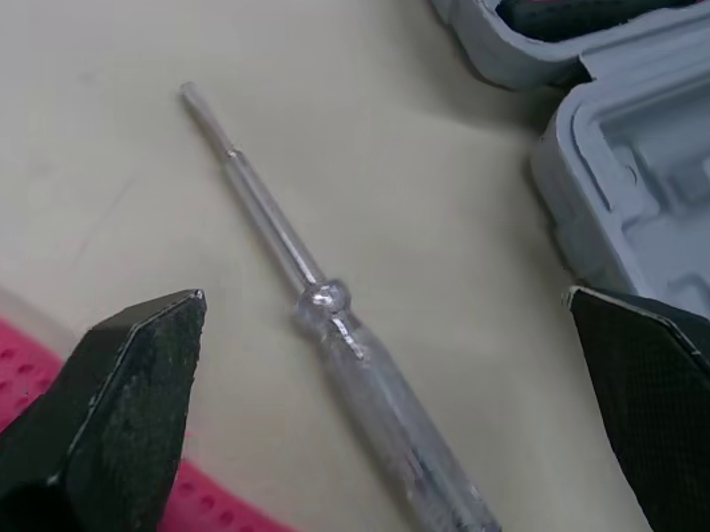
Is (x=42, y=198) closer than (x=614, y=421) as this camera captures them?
No

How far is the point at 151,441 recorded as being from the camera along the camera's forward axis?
0.07m

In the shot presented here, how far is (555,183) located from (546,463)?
0.07 meters

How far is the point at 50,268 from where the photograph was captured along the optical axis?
119 millimetres

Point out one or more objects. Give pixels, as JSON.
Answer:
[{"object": "clear plastic handle", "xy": [344, 354]}]

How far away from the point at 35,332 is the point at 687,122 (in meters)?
0.17

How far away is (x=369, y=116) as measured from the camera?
0.444 feet

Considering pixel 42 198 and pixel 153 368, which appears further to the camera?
pixel 42 198

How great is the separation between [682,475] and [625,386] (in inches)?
0.63

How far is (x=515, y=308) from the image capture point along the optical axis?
12.2 centimetres

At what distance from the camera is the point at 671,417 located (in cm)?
6.6

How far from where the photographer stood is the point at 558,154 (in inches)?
4.80

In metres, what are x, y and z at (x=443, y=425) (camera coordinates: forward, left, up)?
(0.114, -0.020, -0.035)

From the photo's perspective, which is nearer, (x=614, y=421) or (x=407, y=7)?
(x=614, y=421)

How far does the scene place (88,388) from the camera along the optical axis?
0.06 metres

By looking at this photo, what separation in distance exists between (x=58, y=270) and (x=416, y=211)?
8.4 centimetres

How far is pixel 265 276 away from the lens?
122mm

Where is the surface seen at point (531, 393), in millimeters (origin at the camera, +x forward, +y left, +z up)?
(116, -40, -29)
